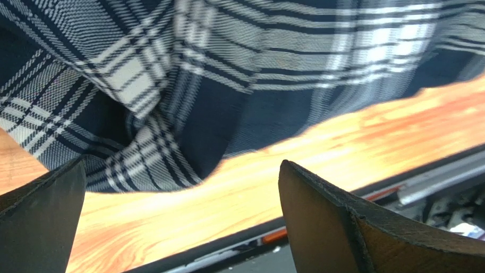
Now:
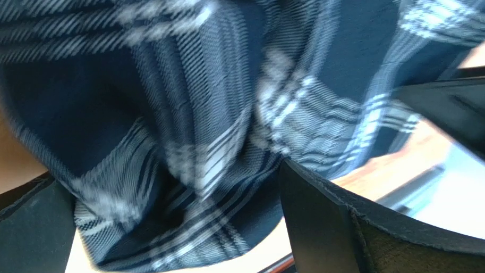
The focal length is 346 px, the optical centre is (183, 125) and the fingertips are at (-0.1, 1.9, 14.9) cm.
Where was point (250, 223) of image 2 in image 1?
[199, 153]
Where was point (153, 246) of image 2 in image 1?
[108, 165]
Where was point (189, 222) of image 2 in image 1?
[141, 144]
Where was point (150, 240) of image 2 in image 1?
[106, 159]
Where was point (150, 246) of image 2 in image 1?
[106, 164]
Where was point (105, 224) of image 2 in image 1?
[50, 140]
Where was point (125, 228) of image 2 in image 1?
[75, 143]
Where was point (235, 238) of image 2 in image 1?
[184, 165]
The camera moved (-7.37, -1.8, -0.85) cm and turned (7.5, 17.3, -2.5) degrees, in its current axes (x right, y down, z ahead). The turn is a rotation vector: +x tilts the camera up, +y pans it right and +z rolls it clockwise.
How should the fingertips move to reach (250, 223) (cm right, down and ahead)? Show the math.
Same point in image 1: (199, 153)
Lens distortion: small
Without the rotation = (199, 153) rotated by (-7.5, -17.3, 2.5) degrees = (89, 200)
Disparity in x = 89 - 250 = -161 px
Pixels from centre = 89 - 183 = -94 px
Depth = (focal length * move right - pixels from centre * move ahead) / disparity = (346 * (-7.37) - (-94) * (-0.85)) / (-161) = (-2550.02 - 79.9) / (-161) = -2629.92 / (-161) = 16.3 cm
Right of the camera = (x - centre x) * depth / focal length = (250 - 183) * 16.3 / 346 = 3.2 cm
Down from the camera = (y - centre y) * depth / focal length = (223 - 125) * 16.3 / 346 = 4.6 cm
Offset = (right, down, depth) - fingertips = (3.2, 4.6, 16.3) - (-0.1, 1.9, 14.9) = (3.3, 2.7, 1.4) cm
Between the fingers? no
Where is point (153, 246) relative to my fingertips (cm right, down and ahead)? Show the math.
Same point in image 1: (108, 165)
Lens distortion: small
Without the rotation = (108, 165) rotated by (-7.5, -17.3, 2.5) degrees = (-20, 214)
Disparity in x = -20 - 153 = -173 px
Pixels from centre = -20 - 183 = -203 px
Depth = (focal length * move right - pixels from centre * move ahead) / disparity = (346 * (-7.37) - (-203) * (-0.85)) / (-173) = (-2550.02 - 172.55) / (-173) = -2722.57 / (-173) = 15.7 cm
Right of the camera = (x - centre x) * depth / focal length = (153 - 183) * 15.7 / 346 = -1.4 cm
Down from the camera = (y - centre y) * depth / focal length = (246 - 125) * 15.7 / 346 = 5.5 cm
Offset = (right, down, depth) - fingertips = (-1.4, 5.5, 15.7) - (-0.1, 1.9, 14.9) = (-1.3, 3.6, 0.8) cm
Between the fingers? no
